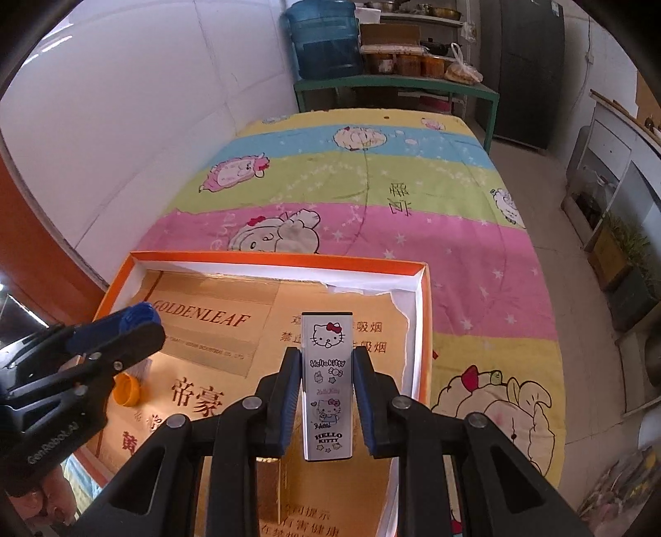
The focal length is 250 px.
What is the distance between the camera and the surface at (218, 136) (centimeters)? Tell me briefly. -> In camera coordinates, the surface at (218, 136) has a depth of 43.8 cm.
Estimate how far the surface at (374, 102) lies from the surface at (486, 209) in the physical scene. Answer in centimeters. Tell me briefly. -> The straight-line distance between the surface at (486, 209) and the surface at (374, 102) is 160.3 cm.
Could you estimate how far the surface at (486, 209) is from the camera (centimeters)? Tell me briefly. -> The distance between the lens and the surface at (486, 209) is 23.3 cm.
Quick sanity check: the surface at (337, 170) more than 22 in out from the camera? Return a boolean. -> false
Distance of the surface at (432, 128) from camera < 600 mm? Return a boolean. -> true
